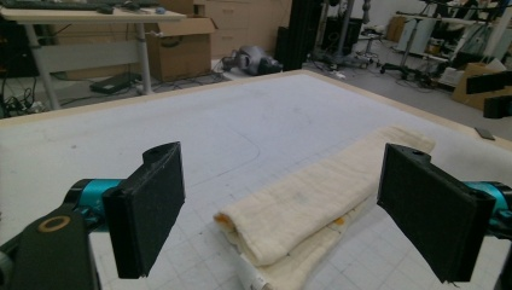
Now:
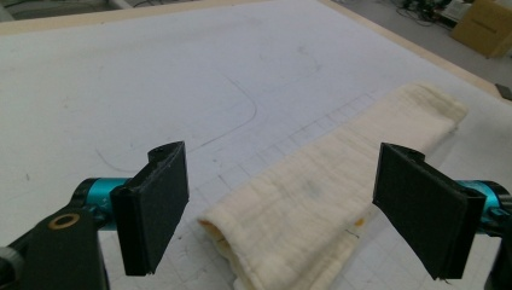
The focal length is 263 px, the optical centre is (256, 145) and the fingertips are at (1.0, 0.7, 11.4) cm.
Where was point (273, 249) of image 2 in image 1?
[270, 236]
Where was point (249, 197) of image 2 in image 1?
[251, 201]
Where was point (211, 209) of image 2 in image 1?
[223, 206]
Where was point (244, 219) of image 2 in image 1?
[247, 212]
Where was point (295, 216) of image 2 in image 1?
[286, 215]
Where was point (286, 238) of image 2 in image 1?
[280, 229]
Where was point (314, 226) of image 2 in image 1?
[301, 220]
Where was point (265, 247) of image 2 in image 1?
[263, 234]
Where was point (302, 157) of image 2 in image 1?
[293, 178]
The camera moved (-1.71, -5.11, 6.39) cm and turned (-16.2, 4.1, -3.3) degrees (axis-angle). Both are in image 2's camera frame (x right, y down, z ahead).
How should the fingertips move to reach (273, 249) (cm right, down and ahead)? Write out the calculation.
Same point in image 1: (270, 236)
Lens distortion: small
Corrected for the turn = (270, 236) rotated by (16.2, -4.1, 3.3) degrees = (248, 158)
Disparity in y = 158 - 249 = -91 px
Pixels from centre = 158 - 145 = 13 px
Depth = (focal length * move down - pixels from centre * move ahead) / disparity = (263 * (-5.11) - 13 * 6.39) / (-91) = (-1343.93 - 83.07) / (-91) = -1427 / (-91) = 15.7 cm
Right of the camera = (x - centre x) * depth / focal length = (273 - 256) * 15.7 / 263 = 1.0 cm
Down from the camera = (y - centre y) * depth / focal length = (249 - 145) * 15.7 / 263 = 6.2 cm
From the fingertips = (right, down, depth) - fingertips = (1.0, 6.2, 15.7) - (1.0, 0.7, 11.4) = (0.0, 5.5, 4.3) cm
Between the fingers? no
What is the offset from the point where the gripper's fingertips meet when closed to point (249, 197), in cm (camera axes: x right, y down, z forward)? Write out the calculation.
Same point in image 1: (251, 201)
Lens distortion: small
Corrected for the turn = (251, 201) rotated by (16.2, -4.1, 3.3) degrees = (231, 125)
Disparity in y = 125 - 197 = -72 px
Pixels from centre = 125 - 145 = -20 px
Depth = (focal length * move down - pixels from centre * move ahead) / disparity = (263 * (-5.11) - (-20) * 6.39) / (-72) = (-1343.93 - (-127.8)) / (-72) = -1216.13 / (-72) = 16.9 cm
Right of the camera = (x - centre x) * depth / focal length = (249 - 256) * 16.9 / 263 = -0.4 cm
Down from the camera = (y - centre y) * depth / focal length = (197 - 145) * 16.9 / 263 = 3.3 cm
From the fingertips = (right, down, depth) - fingertips = (-0.4, 3.3, 16.9) - (1.0, 0.7, 11.4) = (-1.4, 2.6, 5.5) cm
Between the fingers? no
